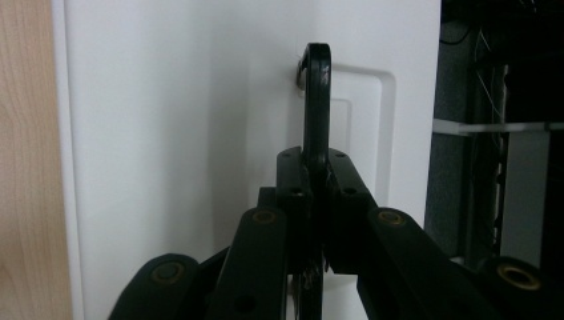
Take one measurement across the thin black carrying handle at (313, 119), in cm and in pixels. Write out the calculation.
Real size ~ 4.0 cm
Endpoints: (313, 44), (313, 175)
Size in pixels = 175 - 44 = 131 px
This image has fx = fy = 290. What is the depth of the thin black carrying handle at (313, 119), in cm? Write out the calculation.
Distance from the camera = focal length * real size / size in pixels = 290 * 4.0 / 131 = 8.9 cm
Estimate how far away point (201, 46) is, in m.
0.156
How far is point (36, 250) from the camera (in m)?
0.224
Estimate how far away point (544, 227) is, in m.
1.284
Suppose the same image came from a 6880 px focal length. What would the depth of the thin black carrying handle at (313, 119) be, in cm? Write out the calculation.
Distance from the camera = focal length * real size / size in pixels = 6880 * 4.0 / 131 = 210.1 cm
